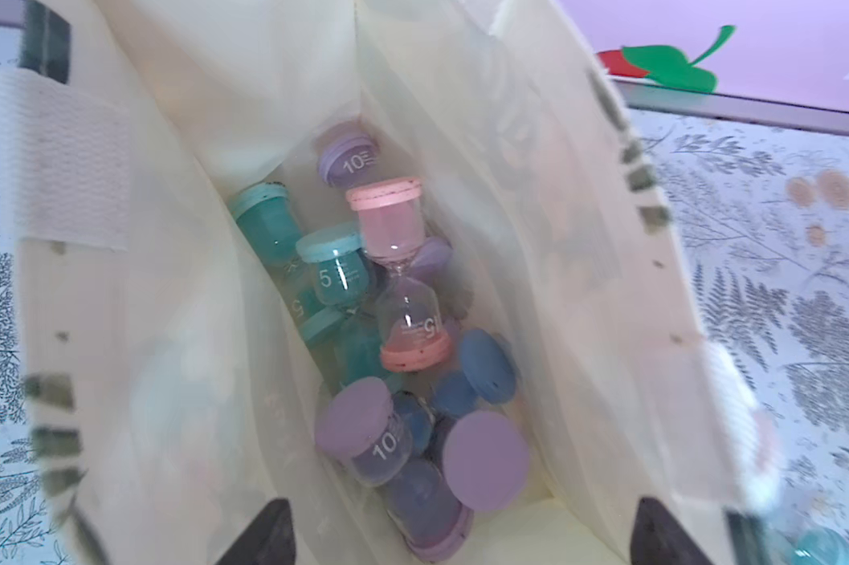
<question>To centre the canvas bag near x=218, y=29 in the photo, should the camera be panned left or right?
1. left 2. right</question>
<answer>1</answer>
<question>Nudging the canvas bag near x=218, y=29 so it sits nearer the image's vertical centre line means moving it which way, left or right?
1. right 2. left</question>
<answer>1</answer>
